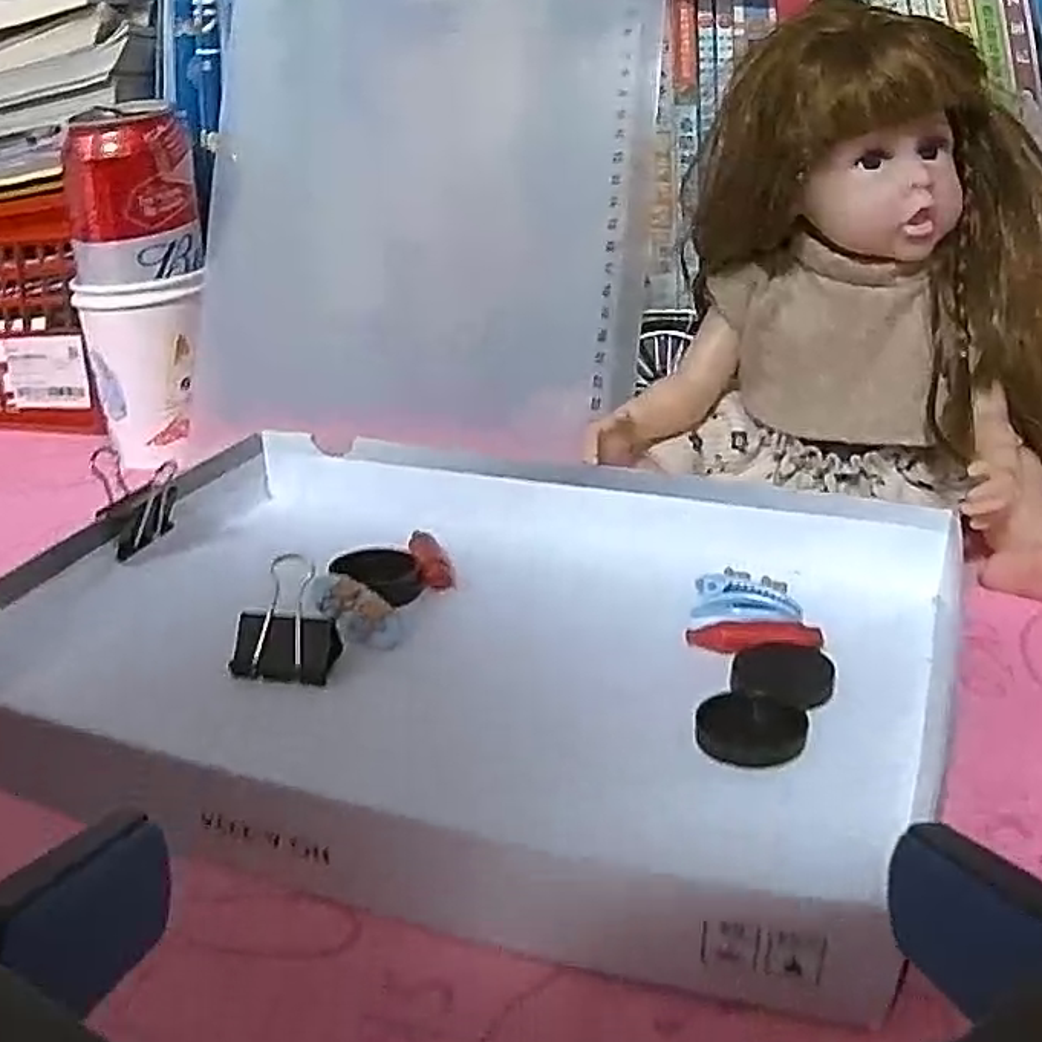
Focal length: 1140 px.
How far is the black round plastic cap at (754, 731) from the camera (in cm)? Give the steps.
Real size ≈ 3.3 cm
Edge pixels: (695, 724), (807, 738)
Size in pixels = √((807 − 695)² + (738 − 724)²) = 113 px
Depth = focal length × real size / size in pixels = 1140 × 3.3 / 113 = 33.3 cm
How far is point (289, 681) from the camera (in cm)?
36.1
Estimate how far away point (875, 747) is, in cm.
32.2
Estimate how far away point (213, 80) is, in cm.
54.5
